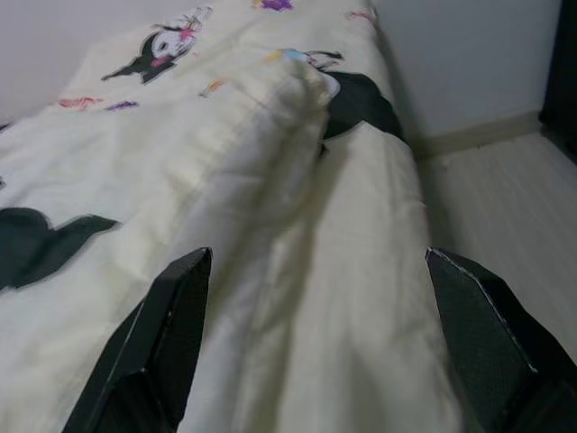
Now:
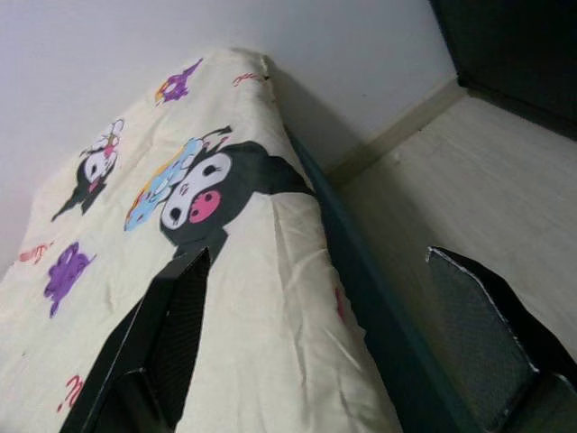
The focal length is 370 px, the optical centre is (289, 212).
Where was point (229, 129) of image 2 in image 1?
[339, 56]
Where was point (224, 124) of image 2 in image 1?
[332, 49]
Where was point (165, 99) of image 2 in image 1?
[264, 5]
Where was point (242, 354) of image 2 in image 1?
[333, 261]
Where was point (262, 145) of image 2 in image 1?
[375, 83]
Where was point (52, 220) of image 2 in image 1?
[103, 79]
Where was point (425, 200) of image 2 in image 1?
[457, 213]
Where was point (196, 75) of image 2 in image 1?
out of view
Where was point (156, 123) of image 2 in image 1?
[248, 24]
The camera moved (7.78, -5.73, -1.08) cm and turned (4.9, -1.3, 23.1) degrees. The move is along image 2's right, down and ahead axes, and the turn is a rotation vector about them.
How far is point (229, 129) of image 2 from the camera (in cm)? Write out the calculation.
In image 1: (339, 56)
Lens distortion: small
Corrected for the turn = (339, 56) rotated by (-4.9, 1.3, -23.1) degrees = (288, 83)
Disparity in x = 288 - 229 = 59 px
Pixels from centre = 288 - 289 = -1 px
Depth = (focal length * move right - pixels from centre * move ahead) / disparity = (370 * 7.78 - (-1) * (-1.08)) / 59 = (2878.6 - 1.08) / 59 = 2877.52 / 59 = 48.8 cm
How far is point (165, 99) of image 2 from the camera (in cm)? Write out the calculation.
In image 1: (264, 5)
Lens distortion: small
Corrected for the turn = (264, 5) rotated by (-4.9, 1.3, -23.1) degrees = (203, 68)
Disparity in x = 203 - 165 = 38 px
Pixels from centre = 203 - 289 = -86 px
Depth = (focal length * move right - pixels from centre * move ahead) / disparity = (370 * 7.78 - (-86) * (-1.08)) / 38 = (2878.6 - 92.88) / 38 = 2785.72 / 38 = 73.3 cm
